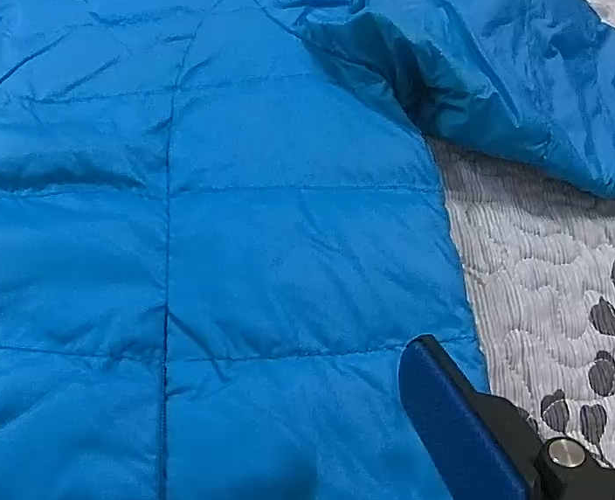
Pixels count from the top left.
the blue puffer jacket at pixel (149, 153) camera depth - 21cm.
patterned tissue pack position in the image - Patterned tissue pack not found.
